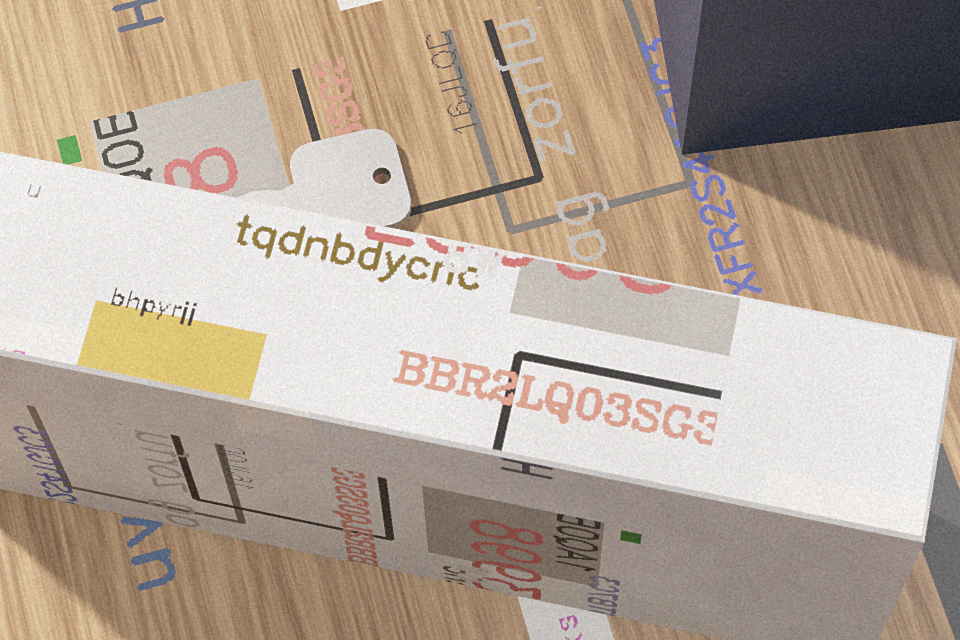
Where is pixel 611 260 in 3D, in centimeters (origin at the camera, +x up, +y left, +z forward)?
(1.3, -2.8, 55.8)

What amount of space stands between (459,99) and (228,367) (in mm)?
133

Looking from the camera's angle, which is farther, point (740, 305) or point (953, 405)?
point (953, 405)

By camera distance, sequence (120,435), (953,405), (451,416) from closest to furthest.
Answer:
(451,416), (120,435), (953,405)

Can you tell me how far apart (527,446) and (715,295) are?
4.4 cm

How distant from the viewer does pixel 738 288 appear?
555 millimetres

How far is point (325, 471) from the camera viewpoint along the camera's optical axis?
482 mm

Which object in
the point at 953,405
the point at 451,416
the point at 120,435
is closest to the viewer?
the point at 451,416

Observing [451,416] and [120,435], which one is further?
[120,435]

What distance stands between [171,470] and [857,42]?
0.163 meters

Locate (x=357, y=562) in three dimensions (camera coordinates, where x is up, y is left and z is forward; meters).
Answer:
(-0.049, 0.025, 0.531)

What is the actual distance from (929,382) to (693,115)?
0.370 ft

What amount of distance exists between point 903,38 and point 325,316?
14.4 cm

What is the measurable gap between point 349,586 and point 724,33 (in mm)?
135

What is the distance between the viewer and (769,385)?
45.8 centimetres

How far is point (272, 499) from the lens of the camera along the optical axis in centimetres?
50.4

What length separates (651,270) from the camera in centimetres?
55.7

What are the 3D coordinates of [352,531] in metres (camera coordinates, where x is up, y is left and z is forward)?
(-0.042, 0.025, 0.512)

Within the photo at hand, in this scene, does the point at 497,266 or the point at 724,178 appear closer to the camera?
the point at 497,266

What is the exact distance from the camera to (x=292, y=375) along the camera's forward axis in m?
0.459

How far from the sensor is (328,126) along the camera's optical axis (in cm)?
57.1

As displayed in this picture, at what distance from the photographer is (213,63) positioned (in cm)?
57.7

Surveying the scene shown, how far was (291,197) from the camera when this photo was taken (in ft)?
1.842
